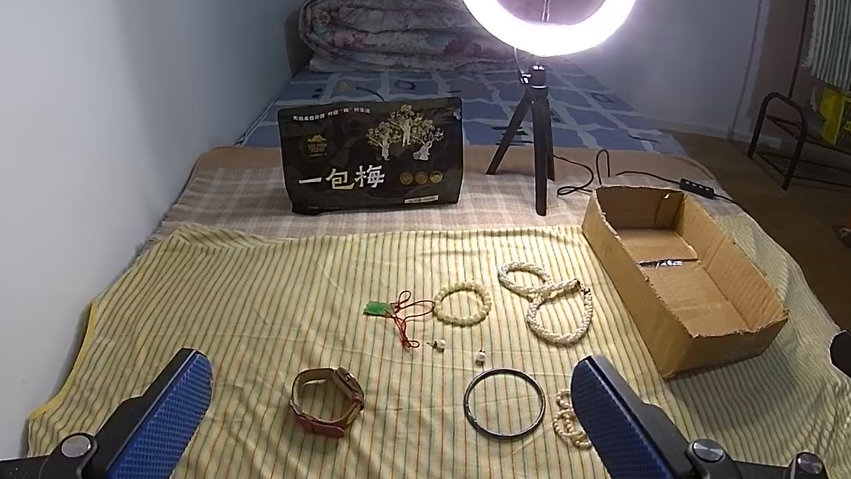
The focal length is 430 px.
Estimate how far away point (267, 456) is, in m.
0.294
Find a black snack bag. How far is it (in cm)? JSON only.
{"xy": [364, 154], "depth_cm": 54.9}
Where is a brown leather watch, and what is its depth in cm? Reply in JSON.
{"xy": [321, 427], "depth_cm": 30.7}
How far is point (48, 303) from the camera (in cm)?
33.5
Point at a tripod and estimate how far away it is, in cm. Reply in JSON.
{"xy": [536, 97], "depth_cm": 54.7}
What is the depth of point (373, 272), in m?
0.474
